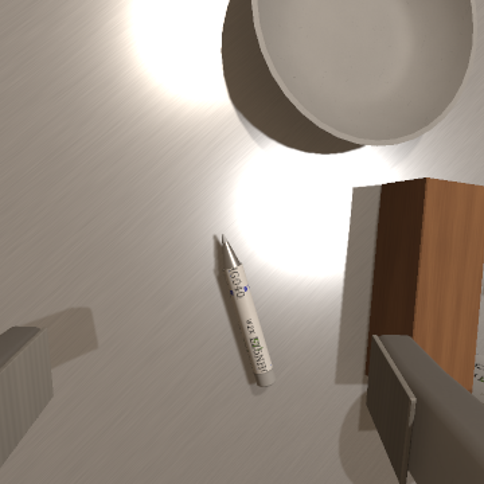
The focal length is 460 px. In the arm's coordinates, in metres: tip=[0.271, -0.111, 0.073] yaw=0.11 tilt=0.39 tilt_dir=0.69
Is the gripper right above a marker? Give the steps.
Marker: pixel (248, 316)
Where the gripper would land: (151, 300)
Offset right in the picture ~ 0.049 m
Offset up in the picture ~ -0.008 m
Picture right, in the arm's axes = (cos(yaw), sin(yaw)) = (cos(0.11), sin(0.11)) = (0.994, 0.110)
Picture up, in the arm's axes = (-sin(yaw), cos(yaw)) = (-0.110, 0.994)
Move = offset right * picture right + offset up * picture up = 0.049 * (0.994, 0.110) + (-0.008) * (-0.110, 0.994) = (0.050, -0.003) m
New position = tip + move = (0.271, -0.111) + (0.050, -0.003) = (0.321, -0.114) m
Length of the move = sqrt(0.050**2 + (-0.003)**2) = 0.050 m
Lined up (within 0.02 m)? 0.050 >= 0.02, so no
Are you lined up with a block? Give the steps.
Block: pixel (430, 269)
Where the gripper would land: (151, 300)
Offset right in the picture ~ 0.140 m
Offset up in the picture ~ 0.018 m
Picture right, in the arm's axes = (cos(yaw), sin(yaw)) = (cos(0.11), sin(0.11)) = (0.994, 0.110)
Picture up, in the arm's axes = (-sin(yaw), cos(yaw)) = (-0.110, 0.994)
Move = offset right * picture right + offset up * picture up = 0.140 * (0.994, 0.110) + 0.018 * (-0.110, 0.994) = (0.137, 0.033) m
New position = tip + move = (0.271, -0.111) + (0.137, 0.033) = (0.408, -0.078) m
Length of the move = sqrt(0.137**2 + 0.033**2) = 0.141 m
Lined up (within 0.02 m)? 0.141 >= 0.02, so no
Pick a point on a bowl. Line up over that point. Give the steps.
Bowl: pixel (370, 62)
Where the gripper would land: (151, 300)
Offset right in the picture ~ 0.124 m
Offset up in the picture ~ 0.135 m
Picture right, in the arm's axes = (cos(yaw), sin(yaw)) = (cos(0.11), sin(0.11)) = (0.994, 0.110)
Picture up, in the arm's axes = (-sin(yaw), cos(yaw)) = (-0.110, 0.994)
Move = offset right * picture right + offset up * picture up = 0.124 * (0.994, 0.110) + 0.135 * (-0.110, 0.994) = (0.108, 0.148) m
New position = tip + move = (0.271, -0.111) + (0.108, 0.148) = (0.379, 0.037) m
Length of the move = sqrt(0.108**2 + 0.148**2) = 0.183 m
Lined up before the move (within 0.02 m)? 0.183 >= 0.02, so no
